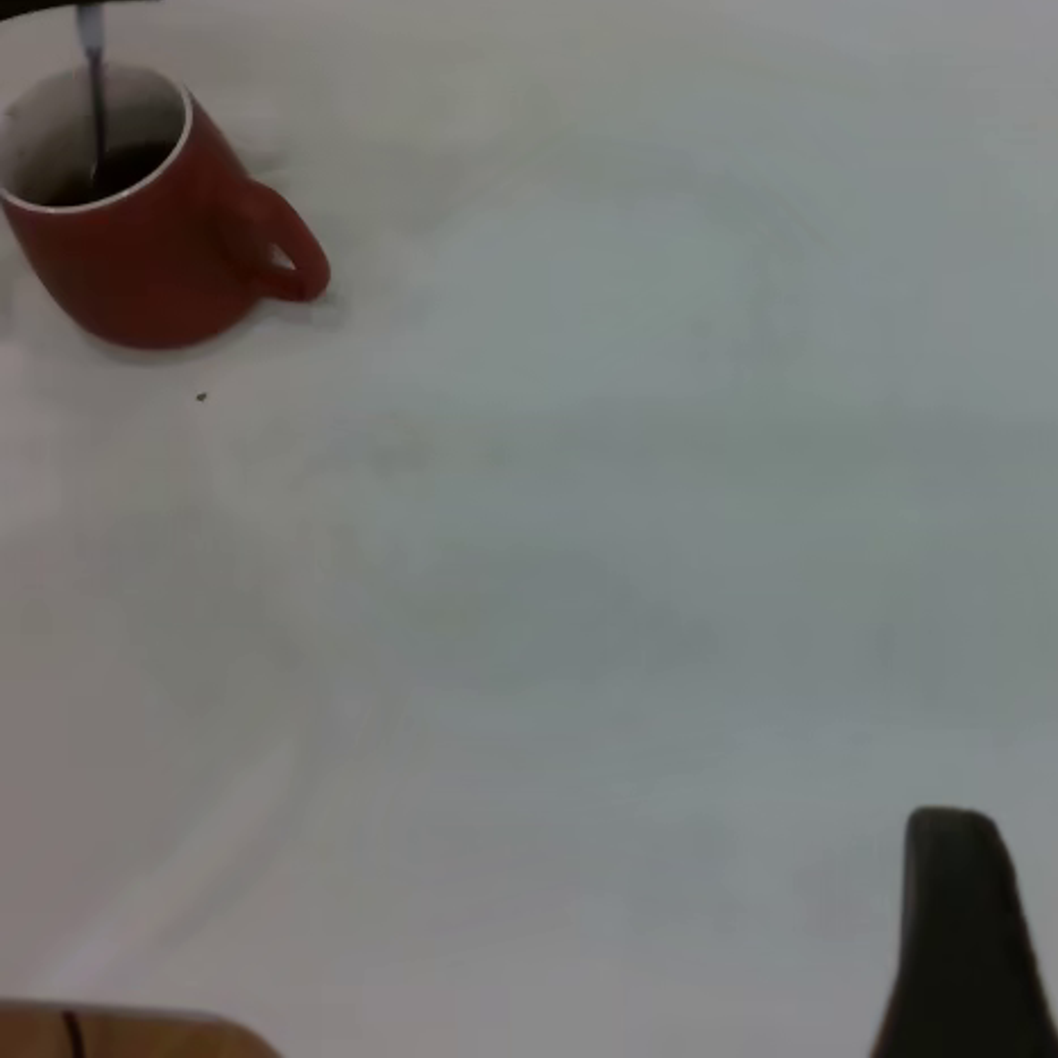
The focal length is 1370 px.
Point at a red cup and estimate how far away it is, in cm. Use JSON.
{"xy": [148, 277], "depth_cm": 55.0}
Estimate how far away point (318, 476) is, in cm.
55.6
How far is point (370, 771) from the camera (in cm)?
49.7
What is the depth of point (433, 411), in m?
0.570
